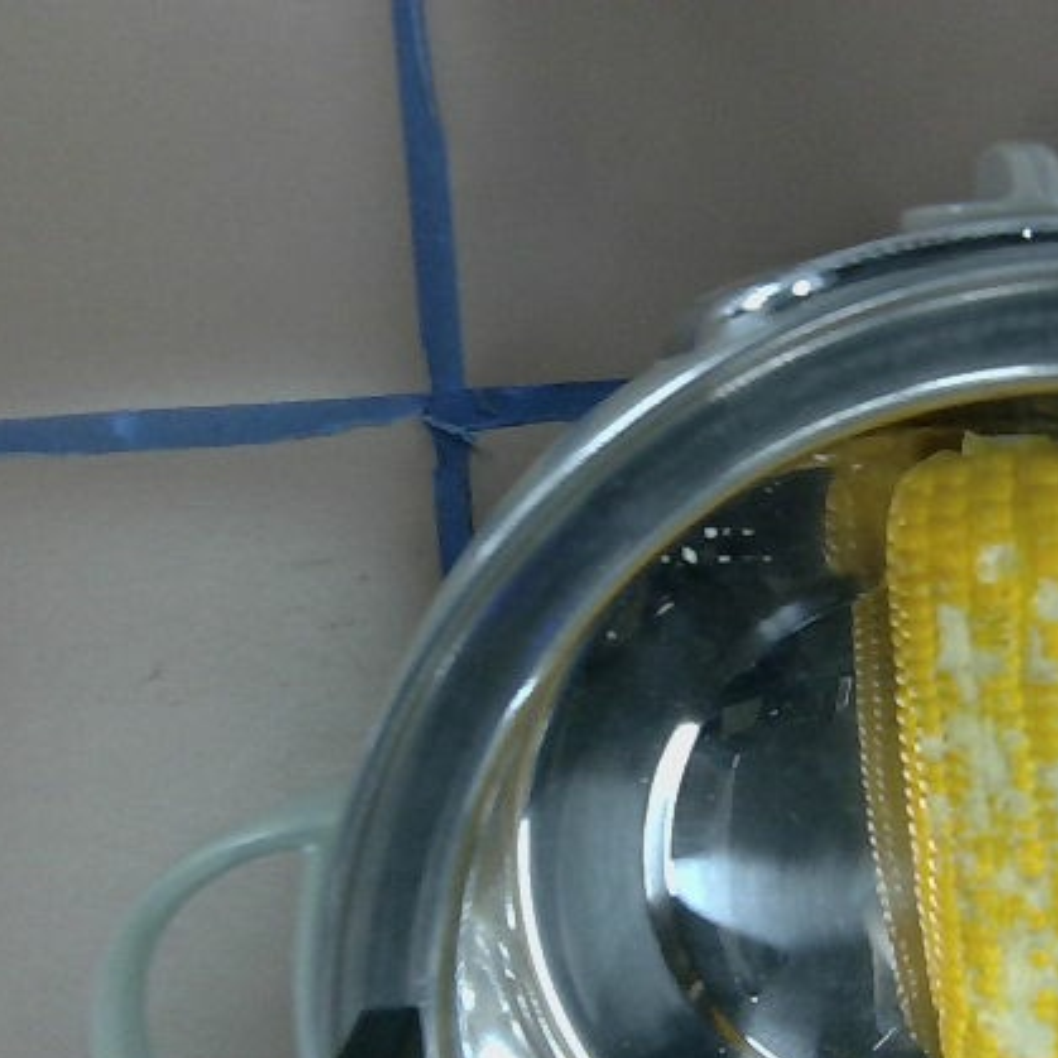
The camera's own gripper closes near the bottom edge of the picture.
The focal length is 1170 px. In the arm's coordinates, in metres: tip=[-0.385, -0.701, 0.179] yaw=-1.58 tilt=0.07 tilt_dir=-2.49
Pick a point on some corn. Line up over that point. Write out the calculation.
Corn: pixel (1023, 574)
Going straight down, the gripper lands at: (710, 769)
Error right in the picture ≈ 0.055 m
Error up in the picture ≈ 0.054 m
Picture right, in the arm's axes = (cos(yaw), sin(yaw)) = (cos(-1.58), sin(-1.58)) = (-0.009, -1.000)
Picture up, in the arm's axes = (-sin(yaw), cos(yaw)) = (1.000, -0.009)
Move = error right × picture right + error up × picture up = 0.055 × (-0.009, -1.000) + 0.054 × (1.000, -0.009) = (0.054, -0.055) m
New position = tip + move = (-0.385, -0.701) + (0.054, -0.055) = (-0.331, -0.756) m
Length of the move = √(0.054² + (-0.055)²) = 0.077 m
Lined up before moving (within 0.02 m)? 0.077 ≥ 0.02, so no
